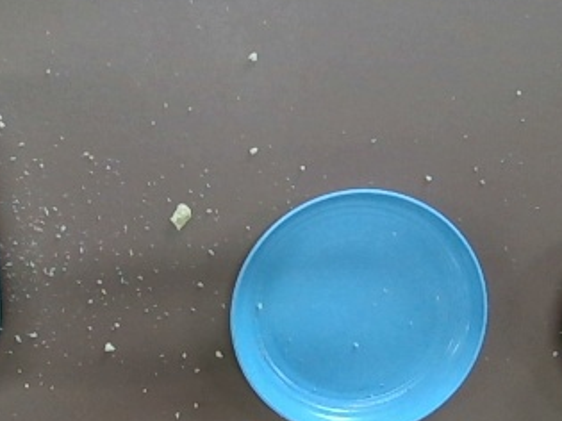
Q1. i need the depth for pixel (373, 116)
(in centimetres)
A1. Looks like 54.0 centimetres.

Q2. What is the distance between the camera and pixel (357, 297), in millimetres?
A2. It's about 549 millimetres away.

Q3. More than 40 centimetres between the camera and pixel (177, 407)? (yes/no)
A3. Yes

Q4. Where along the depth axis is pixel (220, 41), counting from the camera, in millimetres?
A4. It's 524 millimetres away.

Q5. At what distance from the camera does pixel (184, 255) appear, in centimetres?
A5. Roughly 54.0 centimetres from the viewpoint.

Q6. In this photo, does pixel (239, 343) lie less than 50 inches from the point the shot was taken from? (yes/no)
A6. Yes

